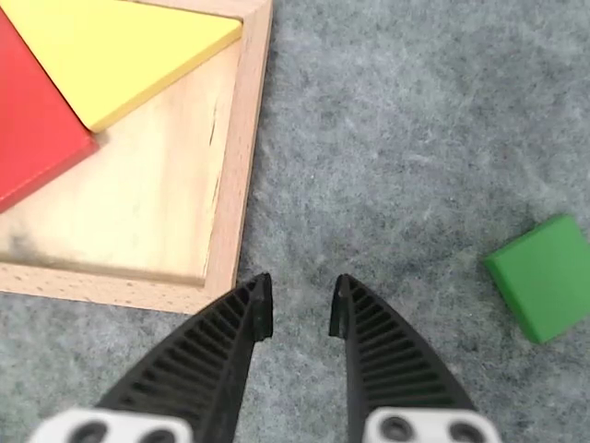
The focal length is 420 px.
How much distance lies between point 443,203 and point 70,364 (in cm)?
15.6

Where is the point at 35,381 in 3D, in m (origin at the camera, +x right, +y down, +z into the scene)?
(-0.095, 0.061, 0.156)

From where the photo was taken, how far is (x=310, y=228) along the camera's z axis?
165mm

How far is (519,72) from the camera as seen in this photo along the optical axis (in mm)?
174

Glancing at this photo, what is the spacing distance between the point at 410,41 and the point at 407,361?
5.25 inches

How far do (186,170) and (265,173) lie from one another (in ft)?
0.102

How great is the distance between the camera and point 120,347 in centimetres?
15.8

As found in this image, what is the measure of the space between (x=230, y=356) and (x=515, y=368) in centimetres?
12.7

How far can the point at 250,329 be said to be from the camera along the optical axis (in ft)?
0.357

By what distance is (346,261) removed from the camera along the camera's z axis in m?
0.165

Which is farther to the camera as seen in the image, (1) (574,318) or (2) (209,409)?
(1) (574,318)

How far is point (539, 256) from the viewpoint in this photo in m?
0.159

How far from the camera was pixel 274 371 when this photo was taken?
160 millimetres

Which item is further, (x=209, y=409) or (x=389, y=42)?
(x=389, y=42)

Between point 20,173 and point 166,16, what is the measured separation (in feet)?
0.262

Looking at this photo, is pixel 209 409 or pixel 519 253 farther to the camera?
pixel 519 253

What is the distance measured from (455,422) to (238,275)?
4.02 inches

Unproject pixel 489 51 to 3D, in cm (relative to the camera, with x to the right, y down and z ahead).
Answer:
(8.2, -6.8, 17.4)

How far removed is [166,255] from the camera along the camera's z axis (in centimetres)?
16.0

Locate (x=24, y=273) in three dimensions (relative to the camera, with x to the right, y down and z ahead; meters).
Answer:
(-0.096, 0.021, 0.152)

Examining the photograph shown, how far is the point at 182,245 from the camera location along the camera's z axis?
6.34 inches
